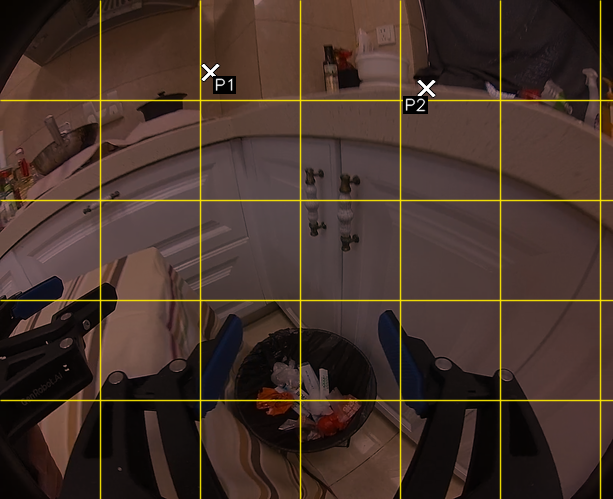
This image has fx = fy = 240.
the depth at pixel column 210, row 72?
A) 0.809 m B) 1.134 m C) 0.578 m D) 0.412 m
A) 0.809 m
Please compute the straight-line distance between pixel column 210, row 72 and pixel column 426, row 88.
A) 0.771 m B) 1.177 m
B) 1.177 m
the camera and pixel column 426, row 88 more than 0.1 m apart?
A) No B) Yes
B) Yes
